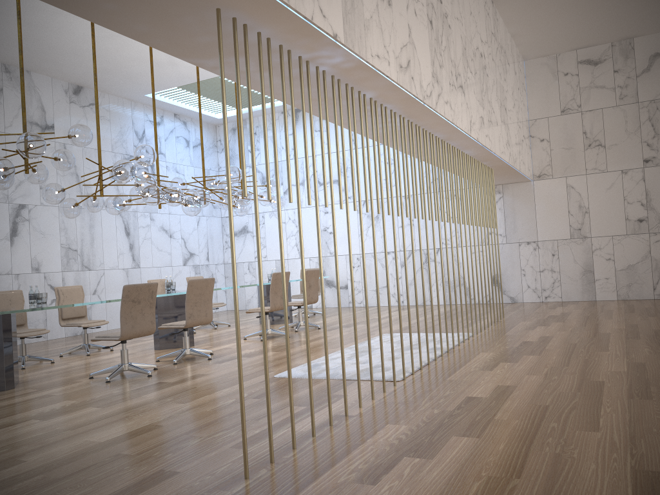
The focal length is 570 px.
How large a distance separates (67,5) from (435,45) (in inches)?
148

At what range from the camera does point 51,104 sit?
36.0 ft

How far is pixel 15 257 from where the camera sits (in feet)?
33.1

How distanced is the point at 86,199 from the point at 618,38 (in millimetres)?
9935

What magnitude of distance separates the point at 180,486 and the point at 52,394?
3191 mm

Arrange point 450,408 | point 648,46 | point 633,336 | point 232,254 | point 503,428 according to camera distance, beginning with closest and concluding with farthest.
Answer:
point 232,254 → point 503,428 → point 450,408 → point 633,336 → point 648,46

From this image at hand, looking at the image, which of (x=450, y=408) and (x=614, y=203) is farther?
(x=614, y=203)

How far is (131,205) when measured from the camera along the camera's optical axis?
829 cm

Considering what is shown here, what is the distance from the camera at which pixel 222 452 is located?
3384 mm

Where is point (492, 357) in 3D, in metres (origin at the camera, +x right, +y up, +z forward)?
(1.67, -1.13, 5.90)

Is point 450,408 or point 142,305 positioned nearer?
point 450,408

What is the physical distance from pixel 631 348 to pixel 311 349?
3621 mm

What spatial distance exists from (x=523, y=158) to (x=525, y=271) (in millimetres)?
2481

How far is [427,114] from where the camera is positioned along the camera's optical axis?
5719 mm

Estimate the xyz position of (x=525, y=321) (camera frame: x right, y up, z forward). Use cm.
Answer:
(299, -113, 872)

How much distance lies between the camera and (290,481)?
2.86 metres

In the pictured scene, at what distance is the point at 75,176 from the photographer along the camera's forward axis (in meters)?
11.3

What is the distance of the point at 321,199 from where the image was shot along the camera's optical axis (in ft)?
45.9

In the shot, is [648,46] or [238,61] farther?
[648,46]

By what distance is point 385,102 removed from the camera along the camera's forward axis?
520 cm

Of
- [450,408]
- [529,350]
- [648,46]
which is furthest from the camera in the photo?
[648,46]

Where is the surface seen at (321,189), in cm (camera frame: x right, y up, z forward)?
(-21, 143, 1400)

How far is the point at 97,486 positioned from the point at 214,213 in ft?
41.0
